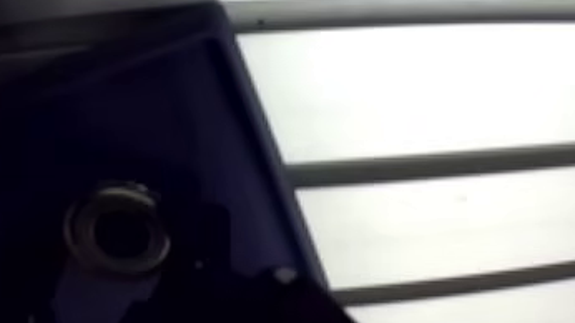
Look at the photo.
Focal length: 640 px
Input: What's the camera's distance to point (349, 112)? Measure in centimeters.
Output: roughly 18.4 centimeters
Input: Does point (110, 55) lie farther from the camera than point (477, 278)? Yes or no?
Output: no
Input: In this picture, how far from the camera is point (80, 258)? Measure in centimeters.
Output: roughly 17.3 centimeters
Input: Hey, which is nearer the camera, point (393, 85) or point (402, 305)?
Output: point (393, 85)
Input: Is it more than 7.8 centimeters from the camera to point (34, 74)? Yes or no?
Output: yes
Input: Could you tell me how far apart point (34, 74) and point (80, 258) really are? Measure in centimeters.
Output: roughly 5.4 centimeters
